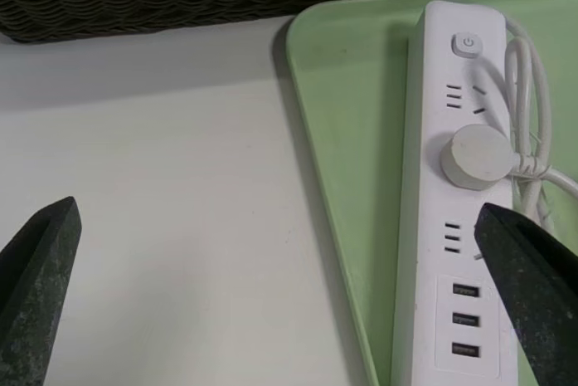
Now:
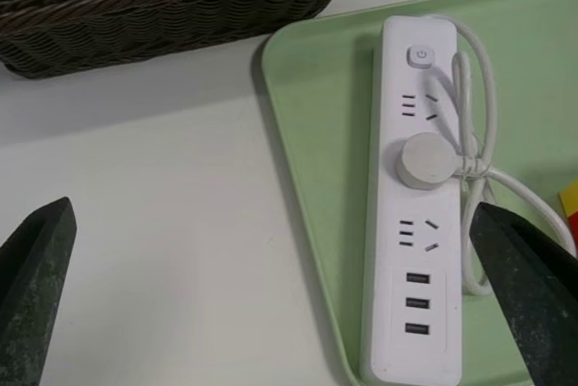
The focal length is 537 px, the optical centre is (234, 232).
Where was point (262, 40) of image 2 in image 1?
[286, 20]
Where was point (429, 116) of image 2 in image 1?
[477, 110]
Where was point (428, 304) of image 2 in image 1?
[478, 321]
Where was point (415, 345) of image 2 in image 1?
[463, 369]
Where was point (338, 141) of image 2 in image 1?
[369, 134]
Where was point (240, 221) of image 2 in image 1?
[254, 216]
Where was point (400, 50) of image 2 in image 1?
[445, 36]
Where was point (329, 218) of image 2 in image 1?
[358, 219]
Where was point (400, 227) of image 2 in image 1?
[445, 231]
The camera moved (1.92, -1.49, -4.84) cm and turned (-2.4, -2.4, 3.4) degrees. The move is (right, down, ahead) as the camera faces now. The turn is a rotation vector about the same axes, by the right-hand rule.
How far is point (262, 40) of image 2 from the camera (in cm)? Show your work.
Match in image 1: (286, 20)
Lens distortion: small
With the camera's turn undone = (286, 20) rotated by (2.4, 2.4, -3.4) degrees = (296, -11)
Shift in y = -11 - 40 = -51 px
Pixels from centre = -11 - 232 = -243 px
Depth = (focal length · move down - pixels from centre · move ahead) / shift = (537 · (-1.49) - (-243) · (-4.84)) / (-51) = (-800.13 - 1176.12) / (-51) = -1976.25 / (-51) = 38.8 cm
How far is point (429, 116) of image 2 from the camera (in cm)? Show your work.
Match in image 1: (477, 110)
Lens distortion: small
With the camera's turn undone = (477, 110) rotated by (2.4, 2.4, -3.4) degrees = (499, 68)
Shift in x = 499 - 429 = 70 px
Pixels from centre = 499 - 234 = 265 px
Depth = (focal length · move right - pixels from centre · move ahead) / shift = (537 · 1.92 - 265 · (-4.84)) / 70 = (1031.04 - (-1282.6)) / 70 = 2313.64 / 70 = 33.1 cm
